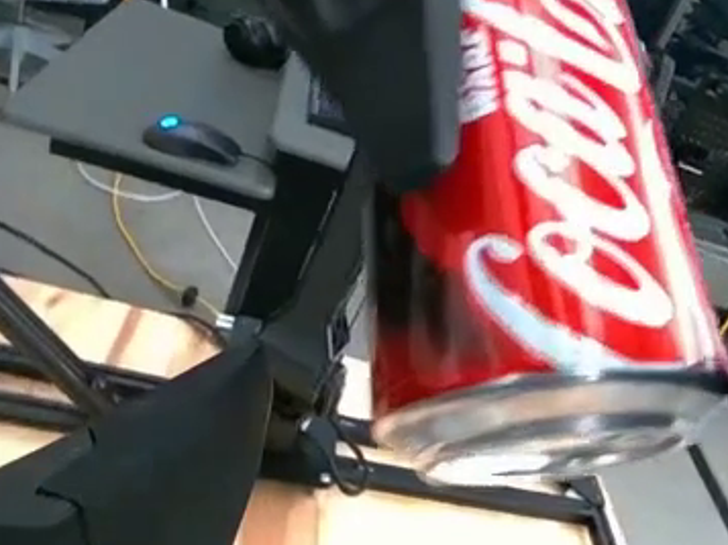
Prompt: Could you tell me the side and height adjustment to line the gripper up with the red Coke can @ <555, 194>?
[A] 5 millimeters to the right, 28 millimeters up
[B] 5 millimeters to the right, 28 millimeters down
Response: [A]

